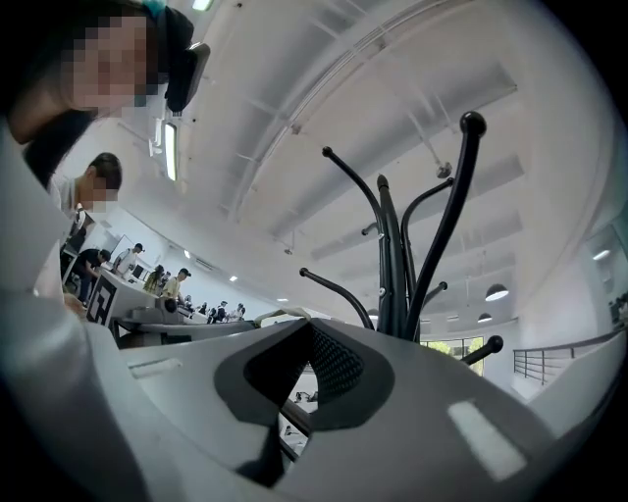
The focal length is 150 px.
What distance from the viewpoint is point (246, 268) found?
3.46m

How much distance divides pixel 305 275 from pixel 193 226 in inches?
156.57

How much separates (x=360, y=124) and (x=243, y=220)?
3337 millimetres

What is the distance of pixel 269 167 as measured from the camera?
231.1 centimetres

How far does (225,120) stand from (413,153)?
280.2 centimetres

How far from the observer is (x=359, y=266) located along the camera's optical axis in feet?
14.48

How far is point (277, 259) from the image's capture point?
3.94 metres

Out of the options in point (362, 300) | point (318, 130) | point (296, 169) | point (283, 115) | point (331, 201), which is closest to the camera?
point (283, 115)

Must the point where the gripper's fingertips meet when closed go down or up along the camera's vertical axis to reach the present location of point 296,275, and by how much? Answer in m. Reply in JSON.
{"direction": "down", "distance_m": 0.710}

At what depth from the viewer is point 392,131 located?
154.0 centimetres

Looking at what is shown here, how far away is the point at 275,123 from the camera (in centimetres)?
161.8

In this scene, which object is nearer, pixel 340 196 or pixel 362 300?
pixel 340 196

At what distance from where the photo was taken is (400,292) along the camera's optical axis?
17.2 cm

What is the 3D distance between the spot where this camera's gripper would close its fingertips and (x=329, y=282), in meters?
0.18

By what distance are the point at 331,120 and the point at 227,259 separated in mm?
3450

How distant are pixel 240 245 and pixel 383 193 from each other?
3794 mm

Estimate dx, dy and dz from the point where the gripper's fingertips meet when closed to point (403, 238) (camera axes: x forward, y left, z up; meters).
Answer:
(0.119, -0.159, 0.068)

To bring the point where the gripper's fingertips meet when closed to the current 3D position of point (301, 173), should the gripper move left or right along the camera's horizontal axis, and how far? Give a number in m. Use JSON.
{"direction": "left", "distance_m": 0.176}

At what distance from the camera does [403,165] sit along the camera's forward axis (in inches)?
72.73

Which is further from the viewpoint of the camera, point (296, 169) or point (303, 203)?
point (303, 203)

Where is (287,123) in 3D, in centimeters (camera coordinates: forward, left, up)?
(152.4, 31.8, 156.1)

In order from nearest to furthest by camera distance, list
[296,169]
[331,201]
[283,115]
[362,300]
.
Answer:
1. [283,115]
2. [296,169]
3. [331,201]
4. [362,300]

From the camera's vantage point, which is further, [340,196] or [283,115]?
[340,196]

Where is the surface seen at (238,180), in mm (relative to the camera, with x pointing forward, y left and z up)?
(2573, 1426, 1297)

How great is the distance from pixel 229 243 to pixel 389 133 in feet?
12.67

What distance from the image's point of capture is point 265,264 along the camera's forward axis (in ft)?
12.22

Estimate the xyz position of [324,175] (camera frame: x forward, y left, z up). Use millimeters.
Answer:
(2357, -200, 1228)
